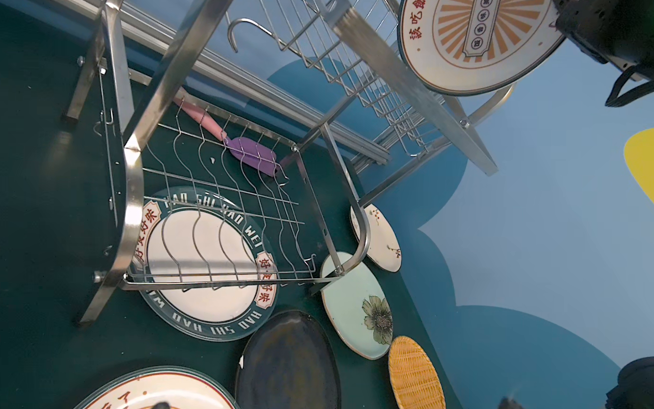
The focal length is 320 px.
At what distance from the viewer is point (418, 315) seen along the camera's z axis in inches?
30.58

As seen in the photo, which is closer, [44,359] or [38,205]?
[44,359]

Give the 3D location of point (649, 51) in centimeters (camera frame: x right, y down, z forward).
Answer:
(22.5, -9.8, 22.7)

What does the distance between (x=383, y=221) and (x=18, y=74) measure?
0.720 m

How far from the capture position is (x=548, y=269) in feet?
2.262

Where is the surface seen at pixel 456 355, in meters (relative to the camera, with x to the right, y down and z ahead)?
(0.337, 0.367, 0.783)

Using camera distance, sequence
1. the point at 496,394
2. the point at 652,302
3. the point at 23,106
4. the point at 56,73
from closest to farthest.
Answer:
the point at 23,106, the point at 56,73, the point at 652,302, the point at 496,394

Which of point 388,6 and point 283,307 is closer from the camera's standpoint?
point 388,6

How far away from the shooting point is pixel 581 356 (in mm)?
637

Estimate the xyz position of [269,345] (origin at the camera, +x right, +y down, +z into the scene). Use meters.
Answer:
(-0.074, 0.172, 0.399)

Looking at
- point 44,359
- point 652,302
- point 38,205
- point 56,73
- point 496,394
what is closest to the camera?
point 44,359

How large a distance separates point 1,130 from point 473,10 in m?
0.508

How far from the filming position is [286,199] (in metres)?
0.603

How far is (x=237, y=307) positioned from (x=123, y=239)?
0.206 meters

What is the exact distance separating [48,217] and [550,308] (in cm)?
87.6

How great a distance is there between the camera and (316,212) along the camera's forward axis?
20.49 inches

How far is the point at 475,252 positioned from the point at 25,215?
2.697 ft

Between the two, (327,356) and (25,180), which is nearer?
(25,180)

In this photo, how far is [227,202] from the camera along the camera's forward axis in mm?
482

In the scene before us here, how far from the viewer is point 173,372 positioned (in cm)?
29.9

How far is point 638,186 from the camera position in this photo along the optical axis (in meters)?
0.618

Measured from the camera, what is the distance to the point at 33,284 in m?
0.277

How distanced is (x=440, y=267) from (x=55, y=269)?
780mm
